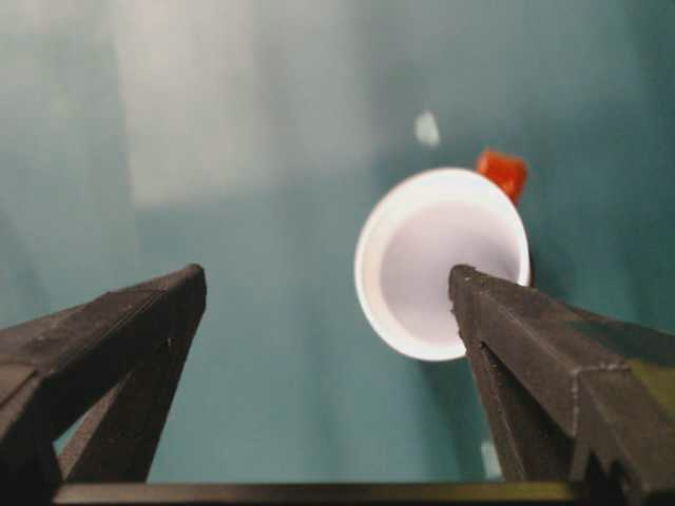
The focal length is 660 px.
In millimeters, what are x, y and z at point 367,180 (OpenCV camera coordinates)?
(10, -61, 392)

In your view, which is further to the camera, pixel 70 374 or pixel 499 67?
pixel 499 67

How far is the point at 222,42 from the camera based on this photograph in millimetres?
421

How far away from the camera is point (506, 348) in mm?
90

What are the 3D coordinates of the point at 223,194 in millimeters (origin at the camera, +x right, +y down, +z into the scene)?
(-78, -55, 405)

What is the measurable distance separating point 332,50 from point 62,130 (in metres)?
0.185

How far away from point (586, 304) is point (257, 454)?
20.2 cm

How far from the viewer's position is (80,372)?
0.239 ft

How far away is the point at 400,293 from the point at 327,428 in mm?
97

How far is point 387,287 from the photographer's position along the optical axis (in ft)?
1.038

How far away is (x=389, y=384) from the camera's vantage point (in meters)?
0.370

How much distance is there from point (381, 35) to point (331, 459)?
10.05 inches

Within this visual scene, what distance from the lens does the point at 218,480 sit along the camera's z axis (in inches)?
14.82

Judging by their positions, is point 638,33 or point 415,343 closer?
point 415,343

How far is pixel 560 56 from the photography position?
15.12 inches

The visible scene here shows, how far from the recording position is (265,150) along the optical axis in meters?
0.405

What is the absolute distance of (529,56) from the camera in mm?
387

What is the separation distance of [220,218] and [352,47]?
0.133 metres

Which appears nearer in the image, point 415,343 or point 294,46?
point 415,343

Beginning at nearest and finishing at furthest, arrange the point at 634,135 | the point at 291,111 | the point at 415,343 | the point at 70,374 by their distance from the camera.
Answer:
the point at 70,374 → the point at 415,343 → the point at 634,135 → the point at 291,111

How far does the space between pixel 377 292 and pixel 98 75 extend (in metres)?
0.260

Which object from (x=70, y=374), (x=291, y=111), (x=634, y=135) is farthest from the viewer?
(x=291, y=111)

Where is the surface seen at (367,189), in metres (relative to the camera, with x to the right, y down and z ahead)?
(0.010, -0.056, 0.391)
